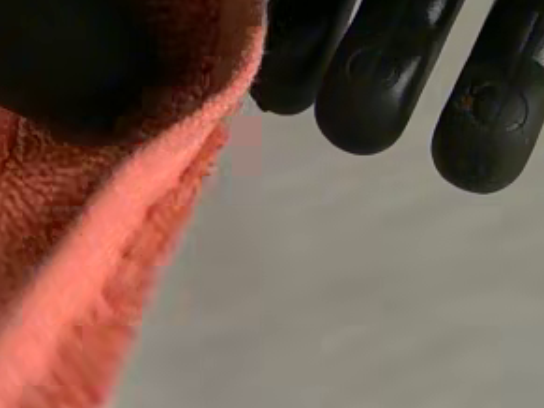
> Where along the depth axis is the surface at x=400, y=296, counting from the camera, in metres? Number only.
0.434
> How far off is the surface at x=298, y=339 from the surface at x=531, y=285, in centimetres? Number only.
13.8
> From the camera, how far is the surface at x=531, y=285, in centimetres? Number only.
42.2
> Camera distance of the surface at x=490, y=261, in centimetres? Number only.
42.3
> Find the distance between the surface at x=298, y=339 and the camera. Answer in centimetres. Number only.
44.6
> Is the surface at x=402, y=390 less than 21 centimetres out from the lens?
No.
